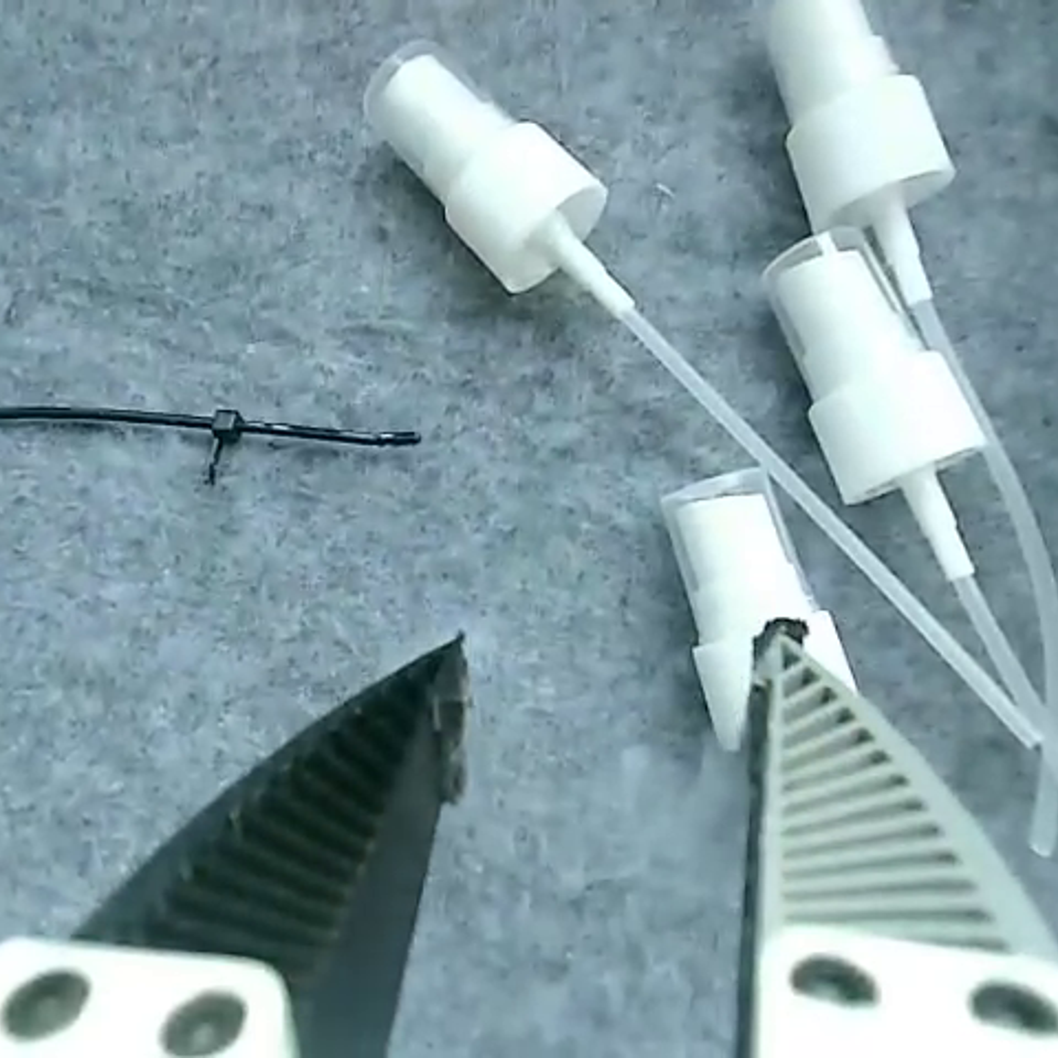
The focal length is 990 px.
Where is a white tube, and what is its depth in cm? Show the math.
Pixel: (638, 325)
Edges: (626, 311), (1037, 741)
Span in the image = √((1037 - 626)² + (741 - 311)²) = 595 px
Physical span ≈ 9.2 cm
Depth = focal length · physical span / span in the image = 990 · 9.2 / 595 = 15.3 cm
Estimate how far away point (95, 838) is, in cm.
17.0
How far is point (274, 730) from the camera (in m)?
0.171
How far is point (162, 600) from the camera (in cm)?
17.5
